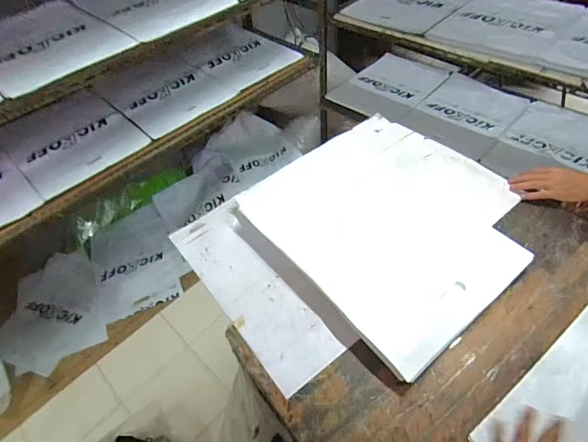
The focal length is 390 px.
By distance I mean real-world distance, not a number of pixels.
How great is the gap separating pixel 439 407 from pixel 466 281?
0.765 ft

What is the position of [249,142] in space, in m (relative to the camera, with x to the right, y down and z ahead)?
(-0.258, -0.448, 2.221)

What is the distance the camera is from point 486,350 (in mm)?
677

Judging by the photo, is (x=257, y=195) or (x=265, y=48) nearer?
(x=257, y=195)

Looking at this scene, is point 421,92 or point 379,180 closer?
point 379,180

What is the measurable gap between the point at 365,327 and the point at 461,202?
41.9 cm

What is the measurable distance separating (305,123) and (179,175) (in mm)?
782

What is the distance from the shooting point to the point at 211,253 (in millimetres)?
866

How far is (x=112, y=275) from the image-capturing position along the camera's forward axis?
6.139ft

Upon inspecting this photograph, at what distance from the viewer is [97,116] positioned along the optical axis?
55.97 inches

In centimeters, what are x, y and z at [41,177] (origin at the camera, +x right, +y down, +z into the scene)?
(-88.8, -15.2, 136.1)

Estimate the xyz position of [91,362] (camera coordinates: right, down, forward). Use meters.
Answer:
(-0.862, 0.601, 1.650)

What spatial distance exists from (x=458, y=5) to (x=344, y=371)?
1.53 metres

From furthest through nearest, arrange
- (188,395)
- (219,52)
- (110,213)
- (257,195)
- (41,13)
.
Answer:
(110,213)
(219,52)
(188,395)
(41,13)
(257,195)

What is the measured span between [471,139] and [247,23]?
47.91 inches

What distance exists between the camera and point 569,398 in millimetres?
589

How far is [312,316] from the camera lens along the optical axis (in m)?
0.74

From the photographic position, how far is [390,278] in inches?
30.02

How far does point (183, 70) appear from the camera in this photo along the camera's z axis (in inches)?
63.98

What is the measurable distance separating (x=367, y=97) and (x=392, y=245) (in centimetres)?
122.3

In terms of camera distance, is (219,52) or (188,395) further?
(219,52)

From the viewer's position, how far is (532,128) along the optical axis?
61.72 inches

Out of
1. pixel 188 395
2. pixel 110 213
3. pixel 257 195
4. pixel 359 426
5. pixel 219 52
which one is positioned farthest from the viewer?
pixel 110 213
